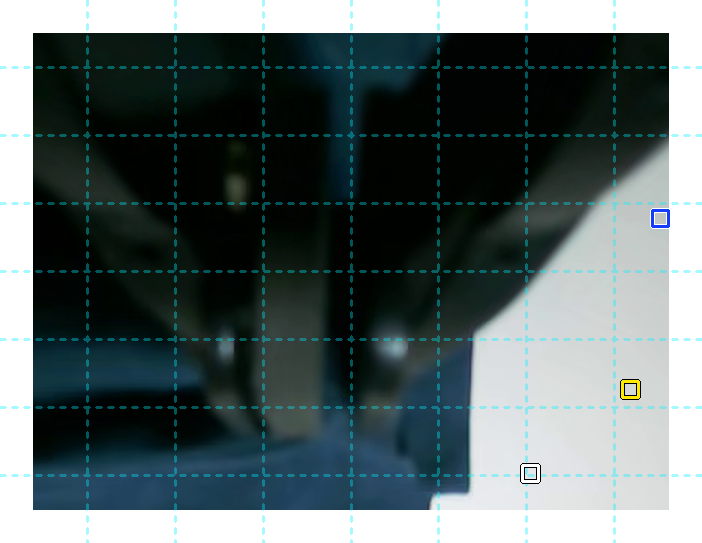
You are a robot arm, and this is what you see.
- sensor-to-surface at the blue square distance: 21 cm
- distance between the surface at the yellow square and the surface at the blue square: 4 cm
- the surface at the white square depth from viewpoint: 21 cm
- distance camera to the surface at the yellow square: 21 cm
